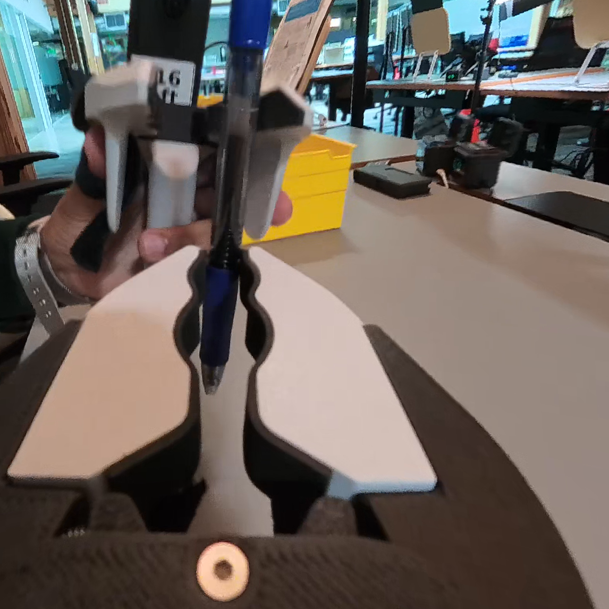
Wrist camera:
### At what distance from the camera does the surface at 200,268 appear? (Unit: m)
0.118

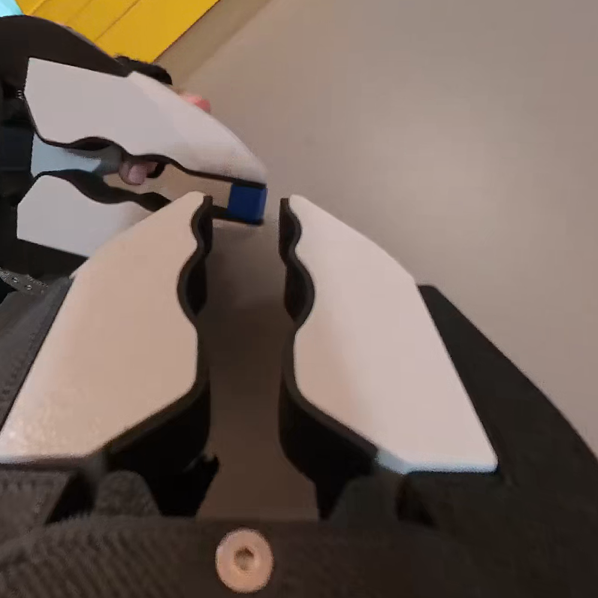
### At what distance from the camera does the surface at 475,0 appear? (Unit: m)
0.248

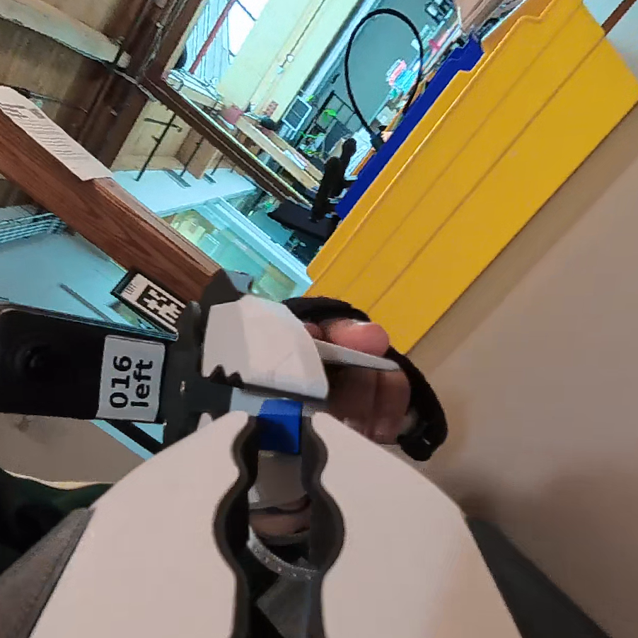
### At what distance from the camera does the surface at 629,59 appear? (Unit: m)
0.572

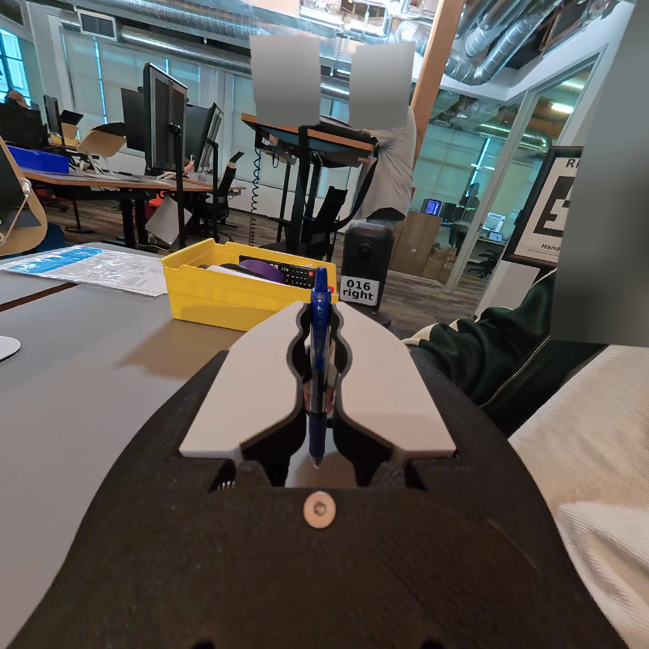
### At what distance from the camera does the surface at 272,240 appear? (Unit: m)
4.817

